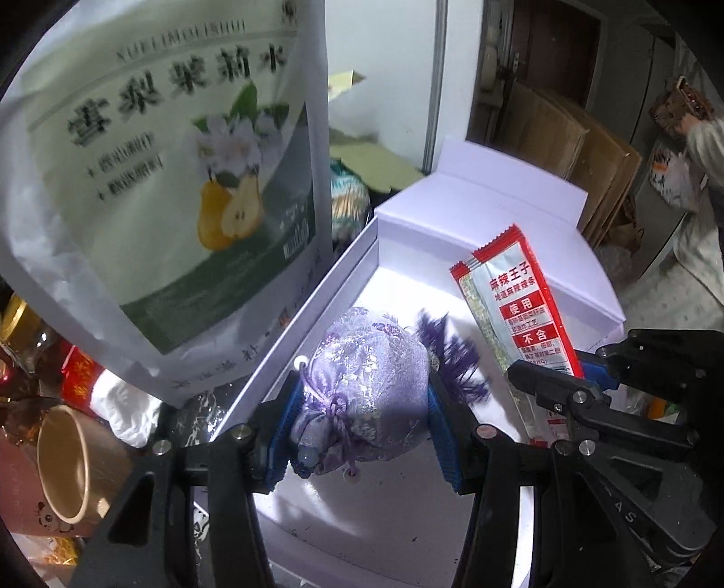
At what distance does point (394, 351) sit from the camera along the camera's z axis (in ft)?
0.341

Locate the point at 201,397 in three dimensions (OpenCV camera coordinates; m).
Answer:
(-0.122, 0.070, 0.180)

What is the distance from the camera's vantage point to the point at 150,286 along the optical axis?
10.0 cm

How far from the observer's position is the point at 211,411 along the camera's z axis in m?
0.175

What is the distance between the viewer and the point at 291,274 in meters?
0.178

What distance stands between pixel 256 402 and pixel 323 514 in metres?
0.081

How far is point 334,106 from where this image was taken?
13.66 inches

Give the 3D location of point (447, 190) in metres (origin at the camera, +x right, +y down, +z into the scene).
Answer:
(0.095, -0.127, 0.276)

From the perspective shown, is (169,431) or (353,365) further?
(169,431)

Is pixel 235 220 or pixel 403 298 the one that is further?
pixel 403 298

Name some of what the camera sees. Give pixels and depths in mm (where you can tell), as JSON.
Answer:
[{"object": "tan mug", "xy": [63, 465]}, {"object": "lilac brocade pouch", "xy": [366, 384], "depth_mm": 93}, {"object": "purple tassel", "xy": [451, 357]}, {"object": "open white box", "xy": [316, 294], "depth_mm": 164}]

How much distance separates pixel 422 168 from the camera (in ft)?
1.258

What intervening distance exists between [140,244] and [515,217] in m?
0.310

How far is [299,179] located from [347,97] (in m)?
0.302

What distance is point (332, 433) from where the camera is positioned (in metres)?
0.088

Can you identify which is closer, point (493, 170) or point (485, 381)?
point (485, 381)

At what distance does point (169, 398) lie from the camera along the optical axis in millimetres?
157

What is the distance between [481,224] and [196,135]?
0.213 metres
